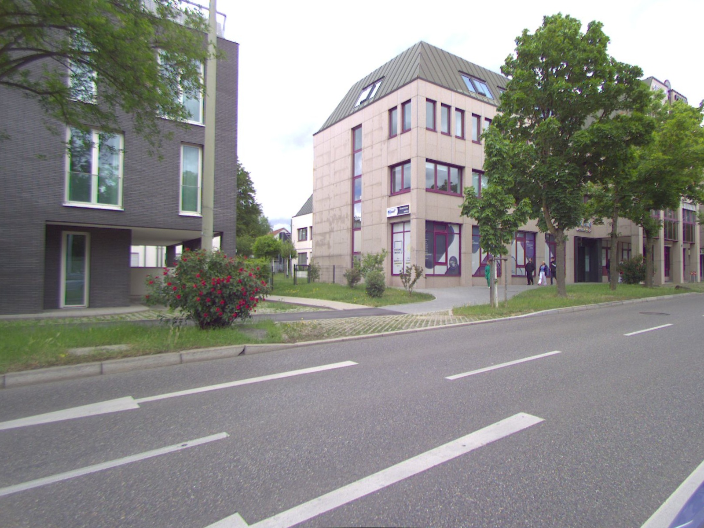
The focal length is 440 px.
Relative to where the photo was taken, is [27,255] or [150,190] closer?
[27,255]

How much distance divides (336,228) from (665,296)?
1932 cm

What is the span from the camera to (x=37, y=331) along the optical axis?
7.89 metres

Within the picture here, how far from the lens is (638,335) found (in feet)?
29.4

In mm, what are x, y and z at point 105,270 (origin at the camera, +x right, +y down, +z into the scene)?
(-9160, 222, 16716)

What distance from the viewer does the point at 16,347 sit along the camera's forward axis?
6.53 metres

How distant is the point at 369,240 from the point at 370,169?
4.24 metres

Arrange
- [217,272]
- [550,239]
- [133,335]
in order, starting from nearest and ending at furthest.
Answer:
[133,335], [217,272], [550,239]

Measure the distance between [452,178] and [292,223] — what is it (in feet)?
121

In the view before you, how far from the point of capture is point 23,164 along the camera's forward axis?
563 inches

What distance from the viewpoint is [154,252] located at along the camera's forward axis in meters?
39.9

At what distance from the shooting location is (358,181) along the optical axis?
98.8 ft

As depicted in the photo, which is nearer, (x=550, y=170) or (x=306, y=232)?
(x=550, y=170)

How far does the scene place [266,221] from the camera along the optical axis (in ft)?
245

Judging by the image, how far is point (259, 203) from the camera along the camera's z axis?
62.4m

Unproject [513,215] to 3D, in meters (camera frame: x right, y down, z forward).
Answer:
(5.47, -1.56, 14.49)

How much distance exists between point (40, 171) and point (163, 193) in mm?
3641

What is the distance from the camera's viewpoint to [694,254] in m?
37.1

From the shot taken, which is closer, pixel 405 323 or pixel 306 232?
pixel 405 323

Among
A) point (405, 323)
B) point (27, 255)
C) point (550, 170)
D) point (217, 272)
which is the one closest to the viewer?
point (217, 272)

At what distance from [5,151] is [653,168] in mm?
25821

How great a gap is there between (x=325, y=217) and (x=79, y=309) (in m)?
18.6

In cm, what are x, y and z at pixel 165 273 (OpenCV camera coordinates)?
(-346, 16, 831)
